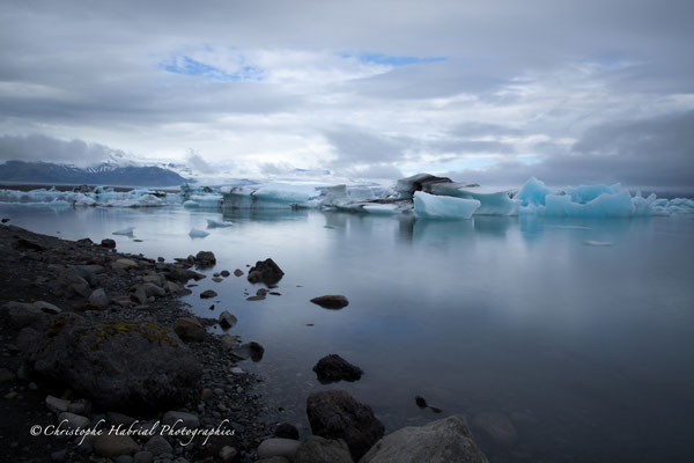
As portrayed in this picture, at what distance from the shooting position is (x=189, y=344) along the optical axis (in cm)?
346

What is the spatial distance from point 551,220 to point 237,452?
77.1 feet

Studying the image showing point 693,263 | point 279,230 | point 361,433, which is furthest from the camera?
point 279,230

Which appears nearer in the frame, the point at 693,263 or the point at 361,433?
the point at 361,433

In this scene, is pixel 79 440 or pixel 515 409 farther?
pixel 515 409

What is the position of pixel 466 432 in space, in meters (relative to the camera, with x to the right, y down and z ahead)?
(0.55, 0.93, 2.04)

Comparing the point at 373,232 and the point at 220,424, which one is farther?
the point at 373,232

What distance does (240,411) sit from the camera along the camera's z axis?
2625 millimetres

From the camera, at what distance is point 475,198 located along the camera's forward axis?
2286cm

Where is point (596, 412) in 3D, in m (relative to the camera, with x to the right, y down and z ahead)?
(1.60, 1.16, 2.83)

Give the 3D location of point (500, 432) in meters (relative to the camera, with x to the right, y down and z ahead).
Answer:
(0.90, 1.18, 2.58)

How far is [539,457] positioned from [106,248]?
862cm

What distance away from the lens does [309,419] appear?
8.25 feet

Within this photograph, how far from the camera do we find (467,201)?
1986cm

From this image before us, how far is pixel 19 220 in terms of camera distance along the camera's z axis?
1593 centimetres

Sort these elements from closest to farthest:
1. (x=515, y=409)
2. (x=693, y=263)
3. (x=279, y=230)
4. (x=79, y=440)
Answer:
(x=79, y=440) → (x=515, y=409) → (x=693, y=263) → (x=279, y=230)

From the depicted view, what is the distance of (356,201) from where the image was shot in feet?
92.2

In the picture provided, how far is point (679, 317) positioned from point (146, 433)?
5.76m

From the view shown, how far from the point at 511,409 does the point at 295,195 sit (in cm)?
2576

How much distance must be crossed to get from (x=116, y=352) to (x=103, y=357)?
65mm

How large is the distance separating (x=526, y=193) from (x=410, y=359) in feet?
79.8

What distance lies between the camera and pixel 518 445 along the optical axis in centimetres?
247

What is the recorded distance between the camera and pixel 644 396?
3068mm
